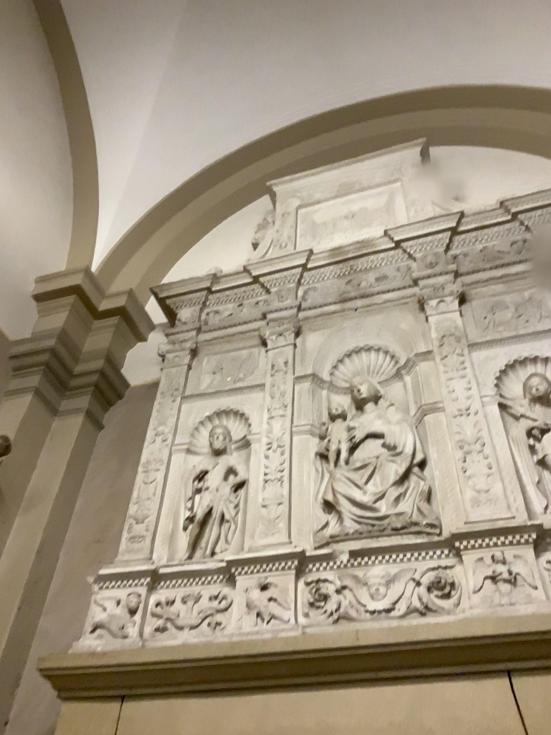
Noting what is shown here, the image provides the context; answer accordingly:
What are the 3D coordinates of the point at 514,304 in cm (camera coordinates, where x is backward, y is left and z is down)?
(-280, -108, -29)

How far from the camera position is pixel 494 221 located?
3134mm

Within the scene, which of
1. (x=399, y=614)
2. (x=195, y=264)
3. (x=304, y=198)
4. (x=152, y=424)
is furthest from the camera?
(x=195, y=264)

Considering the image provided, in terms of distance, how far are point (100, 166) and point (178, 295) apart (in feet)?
4.10

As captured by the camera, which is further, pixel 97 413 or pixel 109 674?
pixel 97 413

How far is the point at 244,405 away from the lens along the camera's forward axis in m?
2.88

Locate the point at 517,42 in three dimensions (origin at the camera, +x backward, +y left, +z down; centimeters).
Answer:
(-372, -146, -196)

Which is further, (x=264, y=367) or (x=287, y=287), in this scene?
(x=287, y=287)

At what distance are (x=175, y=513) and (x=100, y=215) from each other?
2322 mm

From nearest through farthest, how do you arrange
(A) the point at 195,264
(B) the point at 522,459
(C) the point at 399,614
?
(C) the point at 399,614, (B) the point at 522,459, (A) the point at 195,264

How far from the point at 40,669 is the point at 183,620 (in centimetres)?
51

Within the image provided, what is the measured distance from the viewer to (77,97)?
4.18m

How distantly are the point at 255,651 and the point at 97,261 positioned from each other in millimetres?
2814

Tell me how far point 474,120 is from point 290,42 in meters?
1.37

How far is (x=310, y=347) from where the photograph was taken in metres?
3.03

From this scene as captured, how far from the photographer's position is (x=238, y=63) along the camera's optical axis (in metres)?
4.26

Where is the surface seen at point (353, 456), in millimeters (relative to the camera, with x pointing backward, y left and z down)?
(-2449, -309, 353)

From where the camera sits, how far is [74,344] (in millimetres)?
3389

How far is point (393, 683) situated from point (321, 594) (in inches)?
14.7

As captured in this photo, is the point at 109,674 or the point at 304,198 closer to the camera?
the point at 109,674

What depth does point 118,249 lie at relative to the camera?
4.06 m

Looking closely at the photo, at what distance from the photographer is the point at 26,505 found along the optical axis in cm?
281

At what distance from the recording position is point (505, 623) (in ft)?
5.69
